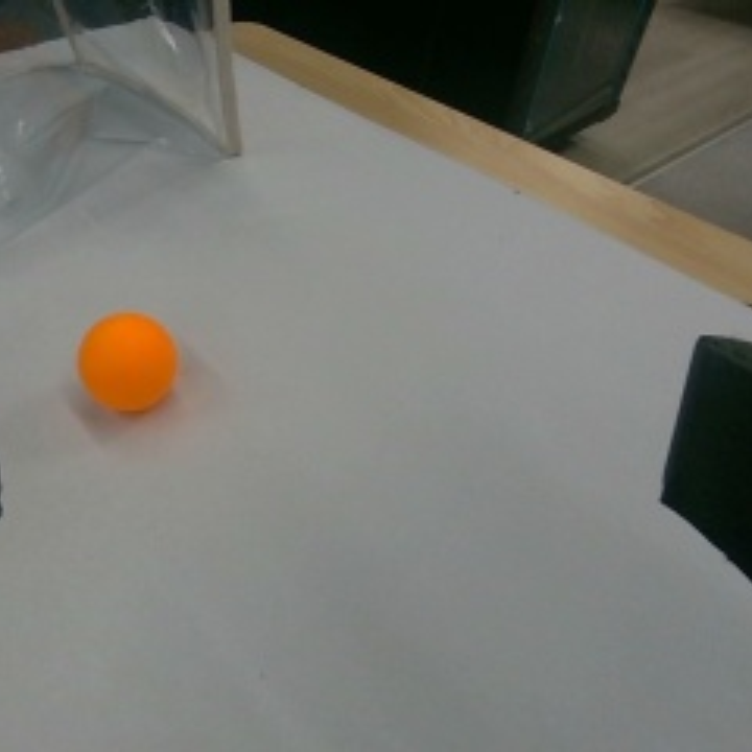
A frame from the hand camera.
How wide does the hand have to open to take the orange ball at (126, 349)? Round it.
4 centimetres
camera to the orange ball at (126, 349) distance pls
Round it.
27 centimetres.
